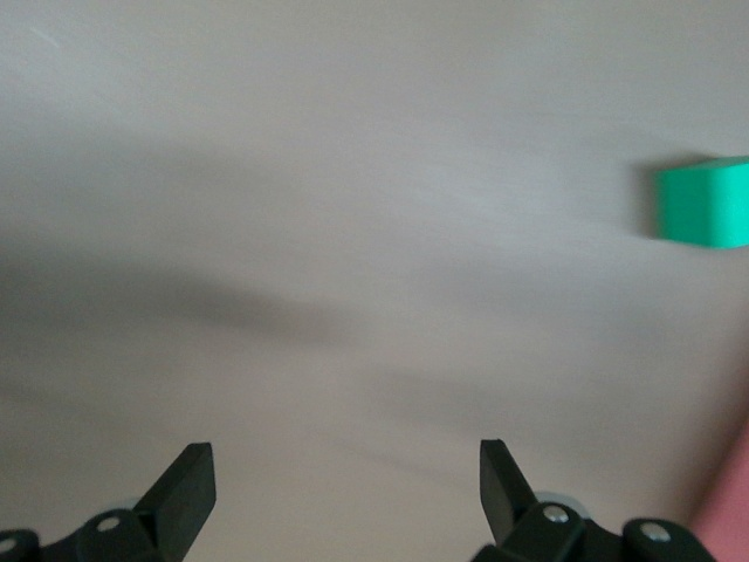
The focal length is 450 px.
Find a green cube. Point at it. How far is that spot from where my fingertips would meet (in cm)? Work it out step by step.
Where the fingertips would meet: pixel (347, 447), depth ≈ 16.4 cm
Green cube: pixel (703, 198), depth ≈ 26.5 cm
Ahead = object depth − fingertip depth = 26.5 − 16.4 = 10.1 cm
Right of the fingertips ≈ 20.4 cm
Down from the fingertips ≈ -11.0 cm
Straight-line distance = √(ahead² + right² + down²) = √(10.1² + 20.4² + (-11.0)²) = 25.3 cm
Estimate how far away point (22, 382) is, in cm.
27.7
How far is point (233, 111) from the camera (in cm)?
25.9
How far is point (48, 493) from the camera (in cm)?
29.7
